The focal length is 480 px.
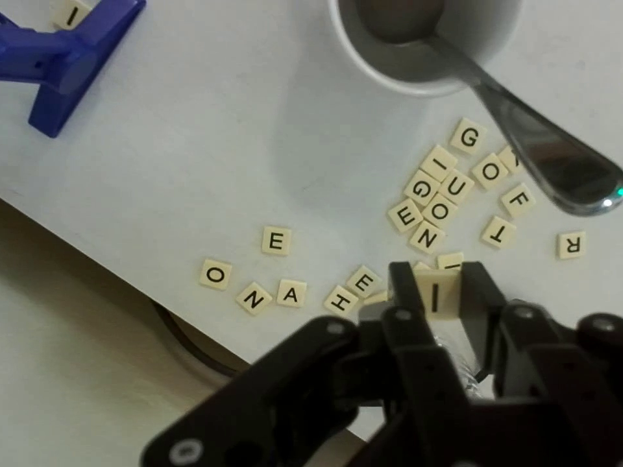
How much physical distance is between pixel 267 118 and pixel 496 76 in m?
0.146

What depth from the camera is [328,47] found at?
28.5 cm

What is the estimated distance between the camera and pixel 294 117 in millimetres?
298

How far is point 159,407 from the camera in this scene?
1.229ft

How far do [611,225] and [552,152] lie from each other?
211 mm

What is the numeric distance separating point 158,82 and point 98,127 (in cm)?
4.6

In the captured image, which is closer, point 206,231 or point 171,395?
point 206,231

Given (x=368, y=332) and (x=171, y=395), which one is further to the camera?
(x=171, y=395)

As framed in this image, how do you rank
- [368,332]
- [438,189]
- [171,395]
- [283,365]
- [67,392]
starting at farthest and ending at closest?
1. [171,395]
2. [67,392]
3. [438,189]
4. [368,332]
5. [283,365]

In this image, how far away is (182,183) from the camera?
1.025 feet

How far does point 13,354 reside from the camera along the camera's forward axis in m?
0.322

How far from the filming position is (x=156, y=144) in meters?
0.305

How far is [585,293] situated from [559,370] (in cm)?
29.2

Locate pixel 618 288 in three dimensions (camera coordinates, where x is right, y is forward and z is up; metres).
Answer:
(0.230, 0.338, -0.041)

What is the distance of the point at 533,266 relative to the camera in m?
0.331

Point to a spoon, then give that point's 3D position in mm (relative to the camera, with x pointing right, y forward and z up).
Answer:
[546, 146], at (82, 160, 30)

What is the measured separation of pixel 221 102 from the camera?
29.7 centimetres

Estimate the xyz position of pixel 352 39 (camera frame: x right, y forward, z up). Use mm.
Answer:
(20, 229, 93)
